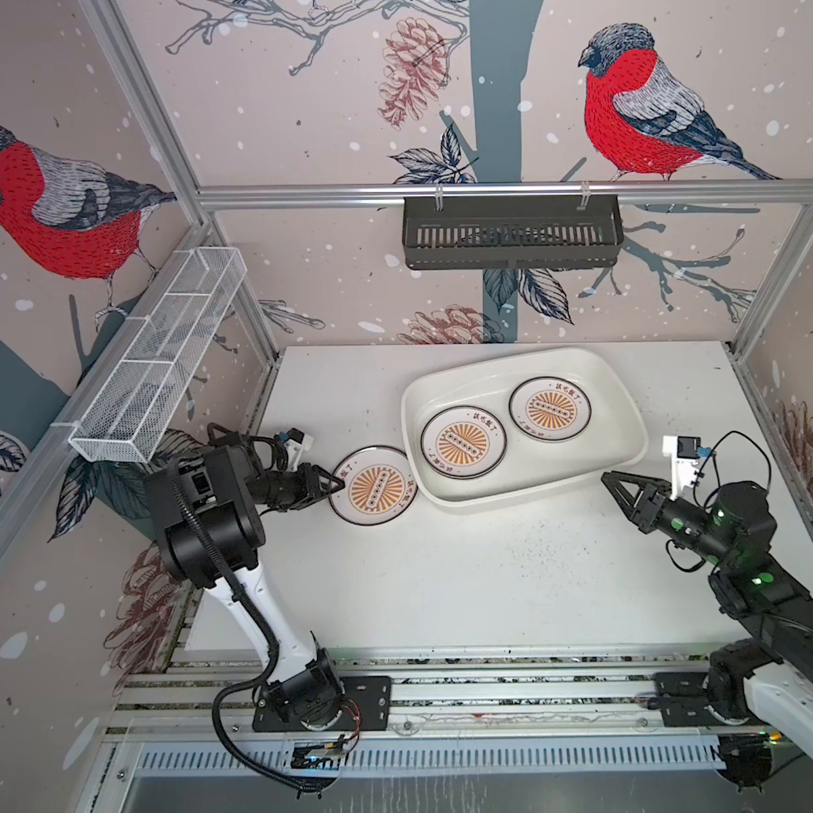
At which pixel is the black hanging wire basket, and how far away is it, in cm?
(439, 232), 95.4 cm
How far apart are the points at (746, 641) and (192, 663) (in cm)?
86.7
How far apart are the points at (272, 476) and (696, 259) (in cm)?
98.2
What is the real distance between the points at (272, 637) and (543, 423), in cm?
64.6
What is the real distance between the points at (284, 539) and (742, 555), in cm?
76.9
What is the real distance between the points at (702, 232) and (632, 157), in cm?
23.8
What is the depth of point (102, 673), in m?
0.734
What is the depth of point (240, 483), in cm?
57.8
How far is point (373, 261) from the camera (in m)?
1.092
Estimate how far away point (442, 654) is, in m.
0.814
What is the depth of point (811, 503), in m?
1.012
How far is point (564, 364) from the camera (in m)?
1.089
